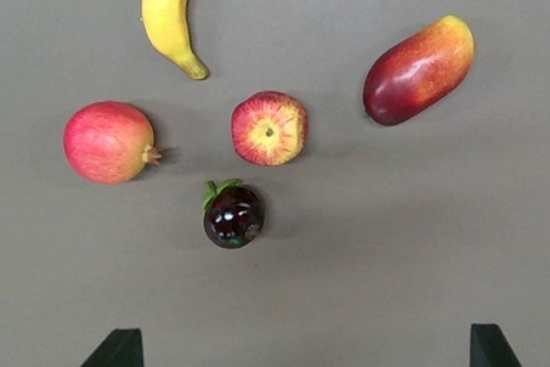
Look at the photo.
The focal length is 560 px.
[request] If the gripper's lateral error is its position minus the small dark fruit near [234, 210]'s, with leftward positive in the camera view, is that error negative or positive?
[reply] negative
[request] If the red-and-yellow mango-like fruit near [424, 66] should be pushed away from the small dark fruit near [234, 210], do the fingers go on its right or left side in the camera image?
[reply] left
